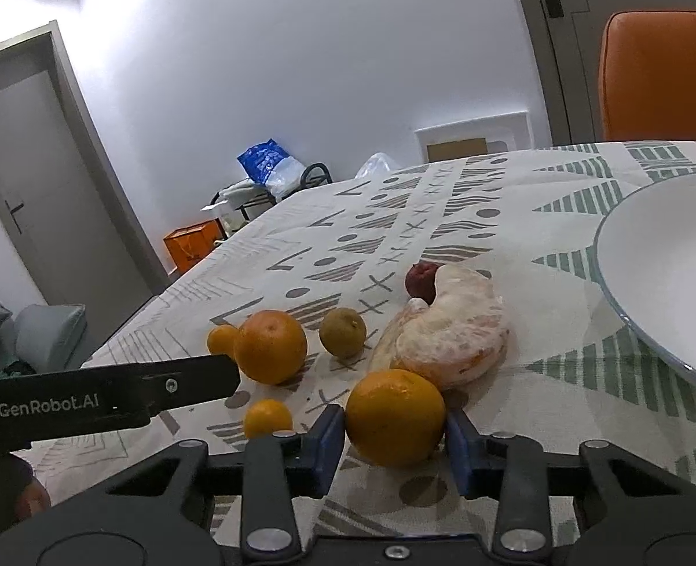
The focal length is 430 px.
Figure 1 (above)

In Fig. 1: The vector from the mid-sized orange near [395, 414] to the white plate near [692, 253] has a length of 7.6 in.
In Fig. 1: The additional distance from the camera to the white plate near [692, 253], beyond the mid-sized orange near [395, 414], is 2.2 in.
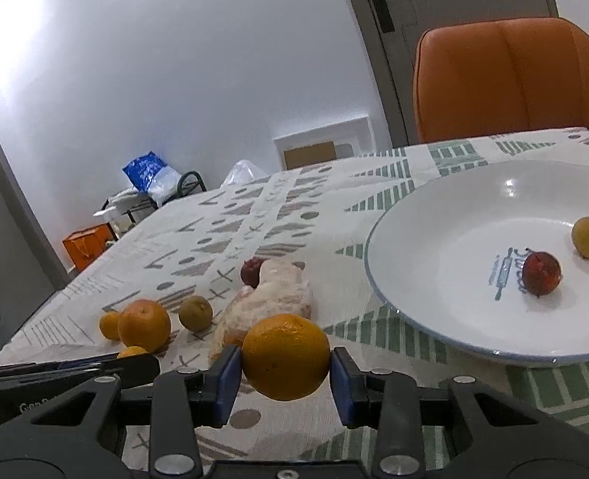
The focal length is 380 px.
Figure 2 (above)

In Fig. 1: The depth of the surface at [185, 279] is 18.5 in.
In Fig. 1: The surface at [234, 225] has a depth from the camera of 89.9 in.
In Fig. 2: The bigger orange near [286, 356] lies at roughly 5.1 in from the camera.
